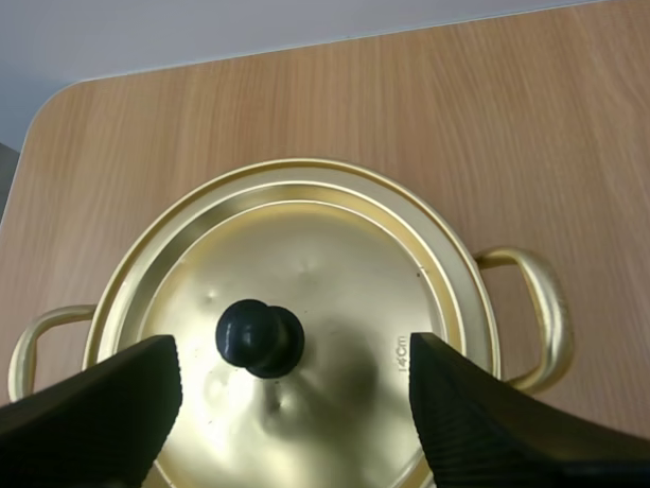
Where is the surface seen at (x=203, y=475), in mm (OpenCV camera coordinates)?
(-47, 89, 158)

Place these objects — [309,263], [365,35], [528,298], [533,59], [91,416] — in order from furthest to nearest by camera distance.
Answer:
[365,35] → [533,59] → [528,298] → [309,263] → [91,416]

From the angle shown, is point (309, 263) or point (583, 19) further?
point (583, 19)

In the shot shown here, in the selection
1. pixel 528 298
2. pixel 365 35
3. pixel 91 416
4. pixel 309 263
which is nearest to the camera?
pixel 91 416

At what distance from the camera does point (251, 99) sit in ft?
0.980

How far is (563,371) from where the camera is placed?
0.126m

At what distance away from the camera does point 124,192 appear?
29.8cm

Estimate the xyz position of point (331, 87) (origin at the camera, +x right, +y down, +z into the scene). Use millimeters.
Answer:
(5, -109, 286)

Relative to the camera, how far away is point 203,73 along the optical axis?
317 mm

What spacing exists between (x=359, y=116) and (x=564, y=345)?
197 millimetres

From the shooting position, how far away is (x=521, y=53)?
0.859ft

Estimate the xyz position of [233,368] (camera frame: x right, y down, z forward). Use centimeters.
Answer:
(-3.6, 5.0, 16.5)

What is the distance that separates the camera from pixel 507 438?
6.0 centimetres

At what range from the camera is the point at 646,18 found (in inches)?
9.84

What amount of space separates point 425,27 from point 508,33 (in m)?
0.056

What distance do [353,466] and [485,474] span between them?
9.0 centimetres

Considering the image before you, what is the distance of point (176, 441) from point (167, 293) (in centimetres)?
6.2

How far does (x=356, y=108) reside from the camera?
276 mm

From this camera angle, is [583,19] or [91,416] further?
[583,19]

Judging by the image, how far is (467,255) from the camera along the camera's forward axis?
0.503 feet

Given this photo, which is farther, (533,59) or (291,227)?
(533,59)

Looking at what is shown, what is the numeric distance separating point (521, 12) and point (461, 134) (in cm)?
10.2

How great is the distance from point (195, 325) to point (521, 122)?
21.7 cm
